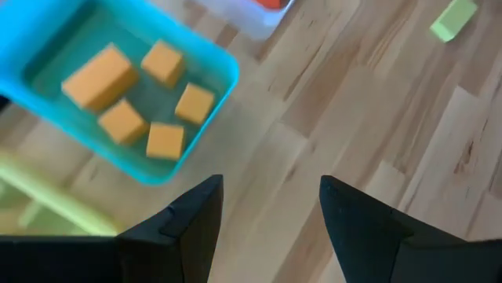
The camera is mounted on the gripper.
Is the orange block at [122, 123] wider than 5 cm in width? Answer yes or no.

No.

If the robot picked up the teal bin at [58, 31], which way would it have to carry it in the image to reach the orange block at [122, 123], down or up?

Down.

Taking the green block at [447, 27] as the fixed target, in which direction, right or left, must the teal bin at [58, 31] travel within the frame?

Right.

Can you tell me if the green block at [447, 27] is right or left of the orange block at [122, 123] in this shot?

Right.

Does the orange block at [122, 123] need to move down or up in the image so that it reaches the green block at [447, 27]?

Up.

